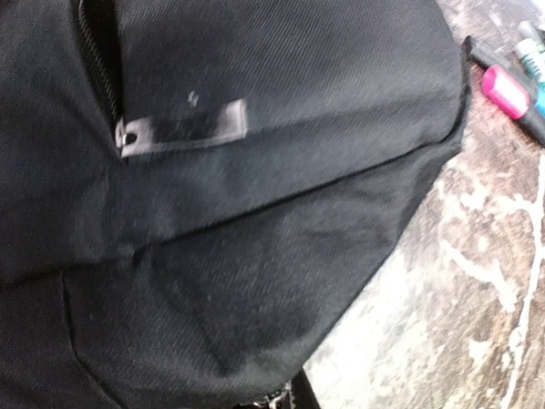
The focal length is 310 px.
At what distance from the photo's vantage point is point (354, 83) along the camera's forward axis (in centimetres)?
9.5

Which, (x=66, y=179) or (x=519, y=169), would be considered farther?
(x=519, y=169)

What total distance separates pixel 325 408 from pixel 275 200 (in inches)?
3.29

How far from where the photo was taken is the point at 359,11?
0.311ft

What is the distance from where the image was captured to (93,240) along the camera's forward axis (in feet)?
0.291

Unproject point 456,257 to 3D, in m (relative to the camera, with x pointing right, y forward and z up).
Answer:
(0.089, 0.133, -0.026)

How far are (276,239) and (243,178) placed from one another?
0.021 metres

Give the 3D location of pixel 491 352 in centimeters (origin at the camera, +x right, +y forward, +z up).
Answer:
(11.6, 12.4, -7.8)

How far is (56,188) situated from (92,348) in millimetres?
53

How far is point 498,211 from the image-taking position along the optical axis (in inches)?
5.82

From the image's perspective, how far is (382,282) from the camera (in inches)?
4.80

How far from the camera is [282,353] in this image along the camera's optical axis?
8.3cm

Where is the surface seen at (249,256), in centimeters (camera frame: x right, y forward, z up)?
(-0.7, 9.2, -1.5)

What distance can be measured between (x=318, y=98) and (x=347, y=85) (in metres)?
0.011

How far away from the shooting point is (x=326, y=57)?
0.303 ft

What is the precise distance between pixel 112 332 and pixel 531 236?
0.224 meters

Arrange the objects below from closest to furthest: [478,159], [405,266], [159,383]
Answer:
[159,383] → [405,266] → [478,159]

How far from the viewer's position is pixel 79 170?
0.088 metres

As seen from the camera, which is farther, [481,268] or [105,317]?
[481,268]

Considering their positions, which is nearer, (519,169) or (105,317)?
(105,317)

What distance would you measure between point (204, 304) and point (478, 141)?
174 millimetres

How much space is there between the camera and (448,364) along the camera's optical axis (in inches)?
4.65

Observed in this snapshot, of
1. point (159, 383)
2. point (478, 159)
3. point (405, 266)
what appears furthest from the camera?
point (478, 159)
